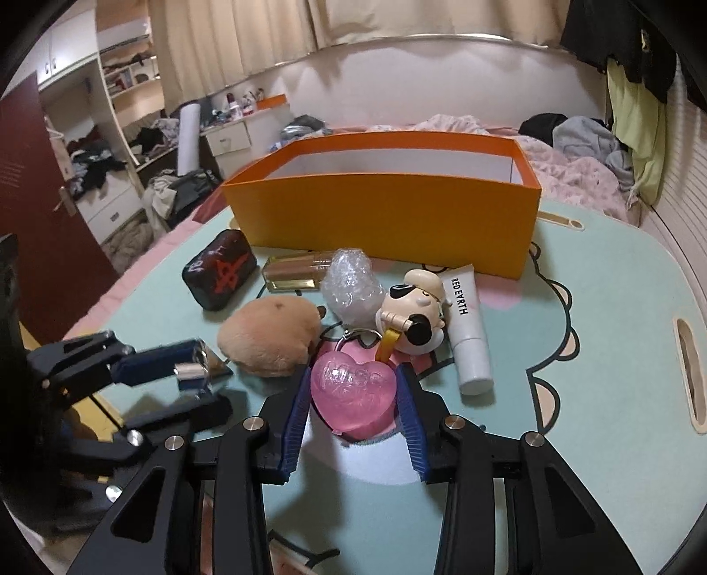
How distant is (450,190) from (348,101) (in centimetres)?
157.2

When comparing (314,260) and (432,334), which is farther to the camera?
(314,260)

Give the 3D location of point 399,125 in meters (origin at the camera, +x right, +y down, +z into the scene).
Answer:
(0.254, -0.981, 1.280)

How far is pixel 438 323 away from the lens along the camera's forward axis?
119mm

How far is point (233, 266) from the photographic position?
0.621ft

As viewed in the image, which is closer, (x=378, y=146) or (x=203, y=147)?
(x=378, y=146)

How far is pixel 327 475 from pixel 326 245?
6.20 inches

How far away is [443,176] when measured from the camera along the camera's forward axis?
0.431 ft

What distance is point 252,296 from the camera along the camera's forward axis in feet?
0.629

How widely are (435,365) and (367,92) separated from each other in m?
1.593

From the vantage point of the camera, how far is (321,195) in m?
0.170

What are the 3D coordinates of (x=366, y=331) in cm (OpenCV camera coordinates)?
(0.7, 1.6, 14.6)

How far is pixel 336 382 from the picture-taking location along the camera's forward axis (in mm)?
112

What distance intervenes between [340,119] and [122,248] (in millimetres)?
1738

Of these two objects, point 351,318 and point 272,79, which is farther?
point 272,79

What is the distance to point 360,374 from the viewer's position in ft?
0.374

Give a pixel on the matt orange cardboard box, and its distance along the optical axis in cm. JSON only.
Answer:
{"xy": [389, 211], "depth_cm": 16.1}

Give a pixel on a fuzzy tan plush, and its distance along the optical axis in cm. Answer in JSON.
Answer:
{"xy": [269, 338], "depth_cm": 12.1}

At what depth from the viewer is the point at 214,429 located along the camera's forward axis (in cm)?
11.6
